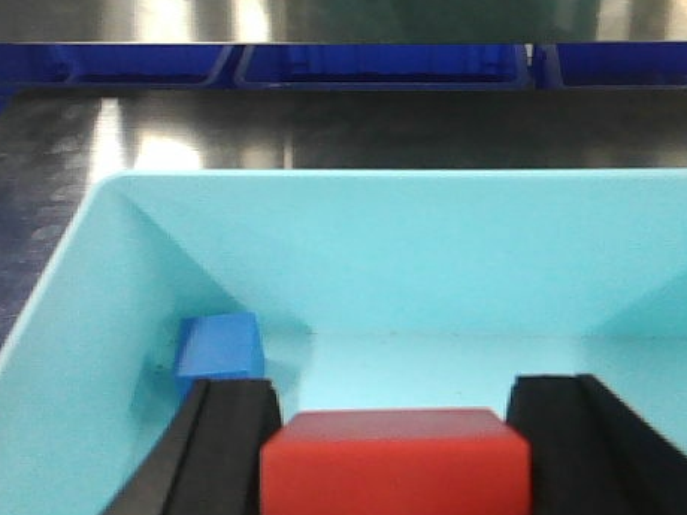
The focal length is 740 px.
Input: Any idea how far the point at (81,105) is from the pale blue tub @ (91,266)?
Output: Just about 0.293 metres.
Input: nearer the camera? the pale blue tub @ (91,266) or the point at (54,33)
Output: The pale blue tub @ (91,266) is in front.
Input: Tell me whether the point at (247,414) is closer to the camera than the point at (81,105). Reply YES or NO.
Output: YES
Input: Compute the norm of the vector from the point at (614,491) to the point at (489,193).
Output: Roughly 0.249 metres.
